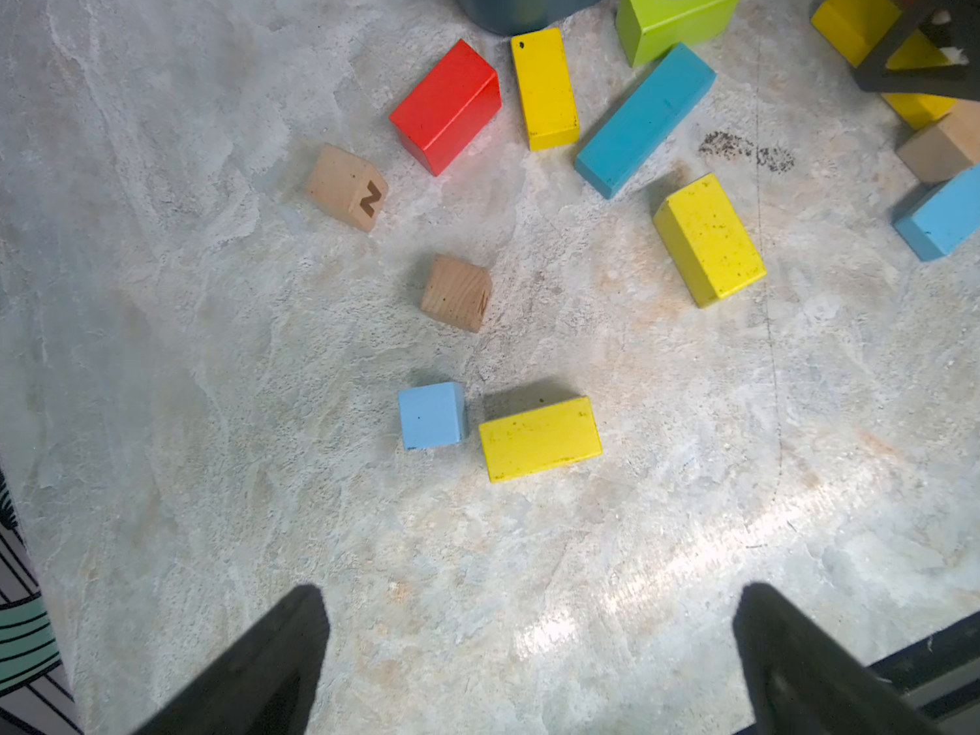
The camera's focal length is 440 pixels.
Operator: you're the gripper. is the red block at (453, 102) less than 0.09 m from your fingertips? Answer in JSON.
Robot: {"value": false}
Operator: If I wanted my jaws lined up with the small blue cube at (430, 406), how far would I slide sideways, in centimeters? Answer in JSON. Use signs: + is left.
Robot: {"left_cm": 5.1}
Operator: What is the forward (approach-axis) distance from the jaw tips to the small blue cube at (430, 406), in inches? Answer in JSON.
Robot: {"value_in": 4.9}
